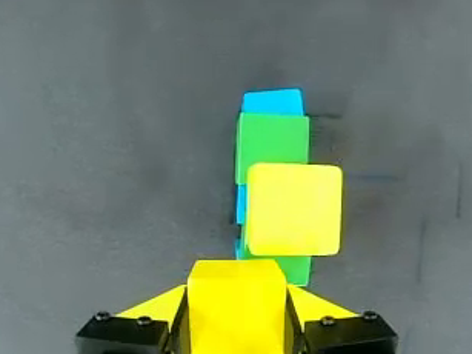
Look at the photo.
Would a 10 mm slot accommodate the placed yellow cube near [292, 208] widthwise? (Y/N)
N

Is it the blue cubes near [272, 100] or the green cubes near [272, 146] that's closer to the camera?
green cubes

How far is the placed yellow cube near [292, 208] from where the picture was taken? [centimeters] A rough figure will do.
10

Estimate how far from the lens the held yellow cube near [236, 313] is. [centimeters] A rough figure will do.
9

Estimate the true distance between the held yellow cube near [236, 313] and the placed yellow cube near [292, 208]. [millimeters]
38

